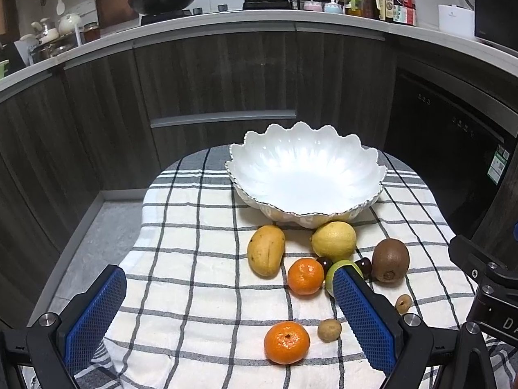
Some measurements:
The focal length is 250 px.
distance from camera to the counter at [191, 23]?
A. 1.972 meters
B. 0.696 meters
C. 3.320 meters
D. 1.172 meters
B
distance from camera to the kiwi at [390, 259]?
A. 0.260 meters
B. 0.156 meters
A
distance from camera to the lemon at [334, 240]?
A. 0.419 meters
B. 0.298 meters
B
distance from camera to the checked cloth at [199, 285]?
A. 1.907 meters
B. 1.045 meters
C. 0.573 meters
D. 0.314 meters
D
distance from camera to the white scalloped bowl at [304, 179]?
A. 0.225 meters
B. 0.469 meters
B
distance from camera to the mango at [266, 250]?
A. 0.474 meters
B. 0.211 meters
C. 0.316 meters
C
